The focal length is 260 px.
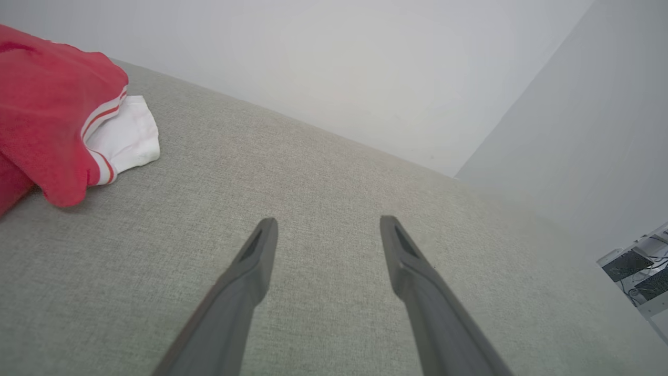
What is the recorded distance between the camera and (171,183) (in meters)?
0.22

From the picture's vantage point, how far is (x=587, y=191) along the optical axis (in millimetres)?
832

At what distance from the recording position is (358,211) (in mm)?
283

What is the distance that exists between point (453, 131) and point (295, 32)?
45.7cm

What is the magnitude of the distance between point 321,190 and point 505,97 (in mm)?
603

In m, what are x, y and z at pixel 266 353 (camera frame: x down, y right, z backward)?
(0.104, -0.043, -0.163)

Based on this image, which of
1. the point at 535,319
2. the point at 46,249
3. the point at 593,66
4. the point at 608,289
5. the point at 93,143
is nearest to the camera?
the point at 46,249

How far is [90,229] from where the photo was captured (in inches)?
6.77

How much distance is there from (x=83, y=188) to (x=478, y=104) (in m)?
0.74

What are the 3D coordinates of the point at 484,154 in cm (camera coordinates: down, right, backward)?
(-9.7, 43.9, -74.7)

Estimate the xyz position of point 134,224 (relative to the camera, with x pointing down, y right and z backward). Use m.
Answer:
(0.027, -0.147, -0.186)

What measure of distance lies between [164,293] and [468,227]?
1.112ft

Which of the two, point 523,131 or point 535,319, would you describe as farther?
point 523,131

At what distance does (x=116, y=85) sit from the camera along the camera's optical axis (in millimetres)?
238

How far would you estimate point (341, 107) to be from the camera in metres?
0.62

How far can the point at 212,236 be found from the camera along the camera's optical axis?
201 mm

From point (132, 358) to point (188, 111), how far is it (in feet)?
0.89

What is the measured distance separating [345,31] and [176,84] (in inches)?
13.39

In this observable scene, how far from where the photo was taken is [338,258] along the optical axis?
22.8 centimetres

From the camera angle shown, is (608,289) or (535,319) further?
(608,289)

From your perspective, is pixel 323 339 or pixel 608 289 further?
pixel 608 289

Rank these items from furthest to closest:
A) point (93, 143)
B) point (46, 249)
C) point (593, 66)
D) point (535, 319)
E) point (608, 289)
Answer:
point (593, 66)
point (608, 289)
point (535, 319)
point (93, 143)
point (46, 249)

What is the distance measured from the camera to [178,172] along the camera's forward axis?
0.769 feet
